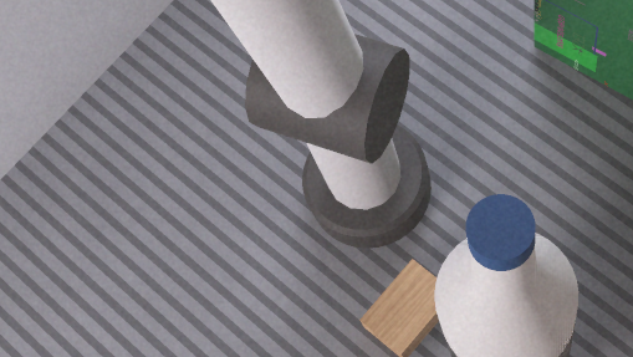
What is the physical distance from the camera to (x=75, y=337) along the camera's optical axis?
0.80m

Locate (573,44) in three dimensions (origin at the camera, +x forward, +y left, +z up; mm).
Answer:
(770, -185, 97)

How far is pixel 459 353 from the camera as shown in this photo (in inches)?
22.71

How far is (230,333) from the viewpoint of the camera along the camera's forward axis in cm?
78.0

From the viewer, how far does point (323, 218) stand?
76.2 centimetres

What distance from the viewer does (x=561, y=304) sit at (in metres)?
0.54

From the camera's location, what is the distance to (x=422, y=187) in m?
0.76

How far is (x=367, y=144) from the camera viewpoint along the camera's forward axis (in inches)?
24.05

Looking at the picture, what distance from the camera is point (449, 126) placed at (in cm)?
80.6

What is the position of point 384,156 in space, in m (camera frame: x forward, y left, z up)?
(0.701, -0.045, 0.015)

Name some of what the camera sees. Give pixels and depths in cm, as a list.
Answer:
- bottle (508, 310): 51.7 cm
- block (404, 311): 73.8 cm
